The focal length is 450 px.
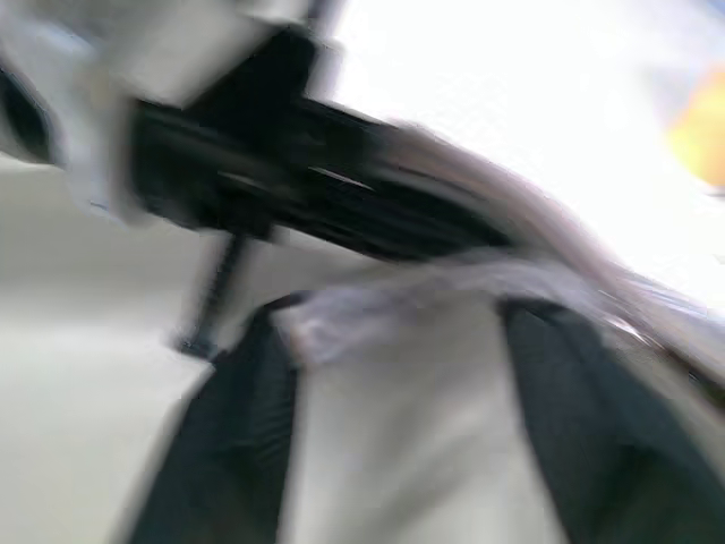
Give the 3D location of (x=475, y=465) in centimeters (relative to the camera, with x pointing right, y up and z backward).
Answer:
(4.2, -6.9, -15.7)

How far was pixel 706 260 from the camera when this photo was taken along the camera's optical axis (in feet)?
0.87

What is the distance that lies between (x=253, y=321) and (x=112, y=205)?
0.166 ft

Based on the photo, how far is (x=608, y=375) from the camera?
6.6cm

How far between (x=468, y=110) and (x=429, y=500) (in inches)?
9.41

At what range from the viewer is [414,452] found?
6.03 inches

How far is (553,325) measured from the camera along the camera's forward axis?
7.8 centimetres

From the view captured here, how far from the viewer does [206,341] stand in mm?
139

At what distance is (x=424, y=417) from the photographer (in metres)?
0.16

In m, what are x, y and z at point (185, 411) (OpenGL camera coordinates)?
(-0.027, -0.022, -0.070)

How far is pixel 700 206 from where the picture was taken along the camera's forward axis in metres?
0.30

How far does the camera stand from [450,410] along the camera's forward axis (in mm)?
164

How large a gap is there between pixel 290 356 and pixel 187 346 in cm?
7.8

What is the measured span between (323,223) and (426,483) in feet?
0.32

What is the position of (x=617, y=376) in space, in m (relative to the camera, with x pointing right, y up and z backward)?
(0.039, -0.016, -0.065)

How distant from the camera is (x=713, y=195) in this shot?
309 mm
